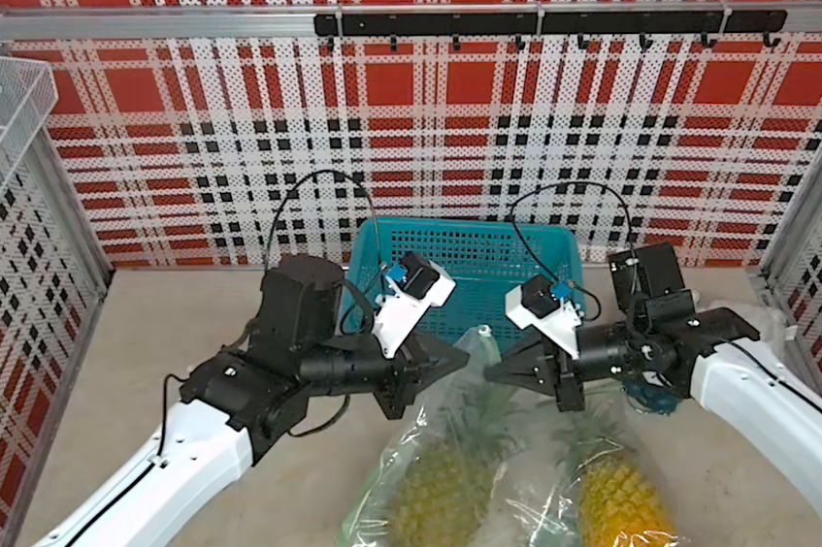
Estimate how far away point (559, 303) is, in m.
0.690
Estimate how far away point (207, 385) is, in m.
0.555
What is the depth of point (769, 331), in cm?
98.9
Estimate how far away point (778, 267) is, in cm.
123.3
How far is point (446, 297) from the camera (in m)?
0.645
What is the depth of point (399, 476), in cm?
86.5
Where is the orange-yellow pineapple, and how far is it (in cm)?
(631, 524), 82.6 cm
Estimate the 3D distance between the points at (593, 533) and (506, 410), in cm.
17.9
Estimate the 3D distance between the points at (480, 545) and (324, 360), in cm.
42.8
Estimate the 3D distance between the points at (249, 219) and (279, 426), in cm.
72.1
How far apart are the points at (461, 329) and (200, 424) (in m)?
0.283
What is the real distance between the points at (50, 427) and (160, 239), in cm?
35.9
